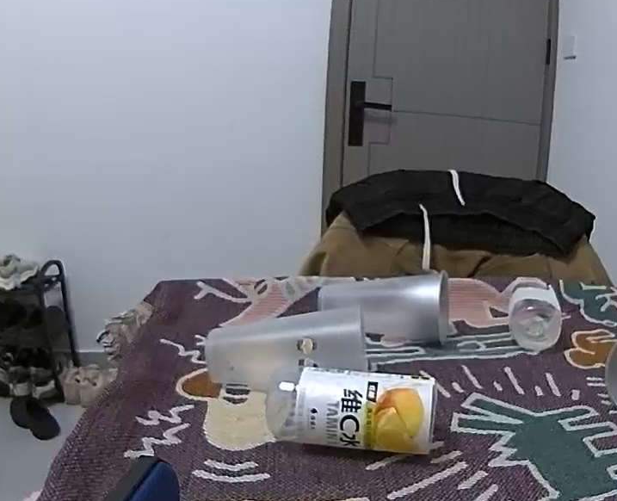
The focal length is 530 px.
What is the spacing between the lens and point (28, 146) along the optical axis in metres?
1.84

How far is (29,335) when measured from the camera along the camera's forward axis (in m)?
1.79

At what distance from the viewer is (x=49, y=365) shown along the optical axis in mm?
1851

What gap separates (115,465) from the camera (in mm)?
366

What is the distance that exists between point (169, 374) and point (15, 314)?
161.9cm

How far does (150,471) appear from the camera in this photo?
0.322 feet

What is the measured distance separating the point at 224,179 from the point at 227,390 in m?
1.49

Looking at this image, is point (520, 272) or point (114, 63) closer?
point (520, 272)

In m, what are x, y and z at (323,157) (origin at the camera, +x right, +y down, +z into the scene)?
(0.048, -0.336, 1.914)

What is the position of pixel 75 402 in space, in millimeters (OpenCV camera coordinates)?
(-913, 549, 1839)

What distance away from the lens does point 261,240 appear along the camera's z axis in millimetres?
1981

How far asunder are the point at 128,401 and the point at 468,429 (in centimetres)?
29.9

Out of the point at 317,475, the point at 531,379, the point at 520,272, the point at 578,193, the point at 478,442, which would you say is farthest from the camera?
the point at 578,193

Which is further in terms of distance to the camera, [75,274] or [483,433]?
[75,274]

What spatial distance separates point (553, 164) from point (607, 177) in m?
0.38

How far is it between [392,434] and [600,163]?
156.2 cm

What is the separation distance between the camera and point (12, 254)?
1926mm

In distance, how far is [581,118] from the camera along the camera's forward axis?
167.8cm

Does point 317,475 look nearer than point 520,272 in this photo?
Yes

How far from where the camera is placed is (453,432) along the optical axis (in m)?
0.42

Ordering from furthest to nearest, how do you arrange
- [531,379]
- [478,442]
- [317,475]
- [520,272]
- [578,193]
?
[578,193]
[520,272]
[531,379]
[478,442]
[317,475]

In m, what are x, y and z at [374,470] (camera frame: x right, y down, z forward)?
(0.047, 0.166, 0.376)

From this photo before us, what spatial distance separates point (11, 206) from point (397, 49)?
1.59 metres
